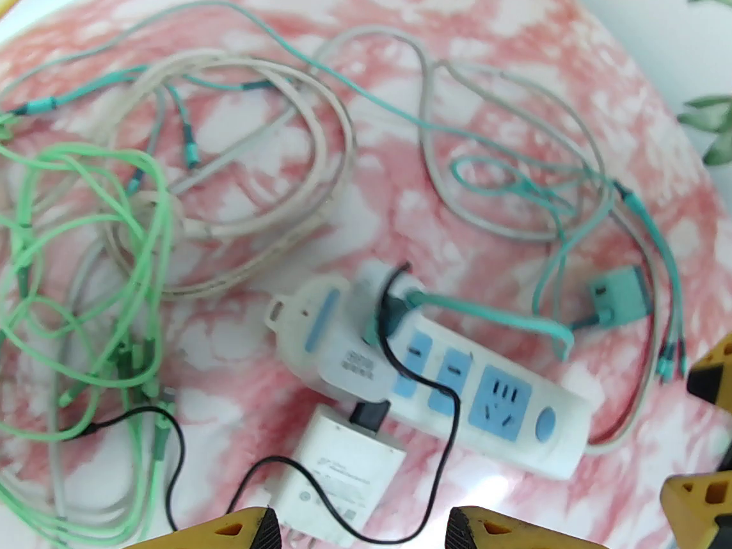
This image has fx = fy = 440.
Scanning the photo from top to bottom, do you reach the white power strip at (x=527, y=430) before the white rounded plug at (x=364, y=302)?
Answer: no
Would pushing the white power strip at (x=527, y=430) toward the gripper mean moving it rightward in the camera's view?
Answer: no
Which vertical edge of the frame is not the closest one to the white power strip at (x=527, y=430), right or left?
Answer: left
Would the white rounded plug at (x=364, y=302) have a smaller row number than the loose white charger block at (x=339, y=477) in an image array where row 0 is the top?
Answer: yes
